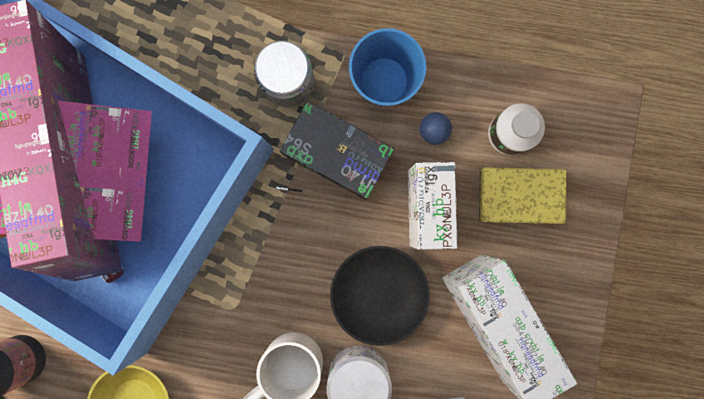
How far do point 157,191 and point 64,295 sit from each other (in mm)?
169

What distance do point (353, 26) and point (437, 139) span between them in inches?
35.74

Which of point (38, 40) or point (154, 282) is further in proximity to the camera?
point (154, 282)

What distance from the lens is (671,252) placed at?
80.08 inches

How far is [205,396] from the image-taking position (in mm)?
1216

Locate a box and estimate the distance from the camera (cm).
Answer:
(432, 205), 105.7 cm

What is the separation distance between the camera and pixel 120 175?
1.073m

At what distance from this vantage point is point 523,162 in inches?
48.17

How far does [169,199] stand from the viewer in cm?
121.9

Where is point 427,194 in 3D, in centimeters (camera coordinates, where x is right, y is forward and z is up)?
(8.1, 105.7, 0.5)

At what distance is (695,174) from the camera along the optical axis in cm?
203.8

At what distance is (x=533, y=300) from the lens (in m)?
1.219

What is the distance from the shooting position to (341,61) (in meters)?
1.226

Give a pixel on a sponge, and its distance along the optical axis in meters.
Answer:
(522, 195), 1.192 meters

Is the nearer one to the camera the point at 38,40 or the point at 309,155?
the point at 38,40

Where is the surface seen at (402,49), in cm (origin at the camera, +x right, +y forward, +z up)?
(6.0, 116.5, 17.8)

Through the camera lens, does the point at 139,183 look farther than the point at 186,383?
No

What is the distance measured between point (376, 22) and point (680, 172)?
27.73 inches

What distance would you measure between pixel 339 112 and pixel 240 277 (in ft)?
0.784
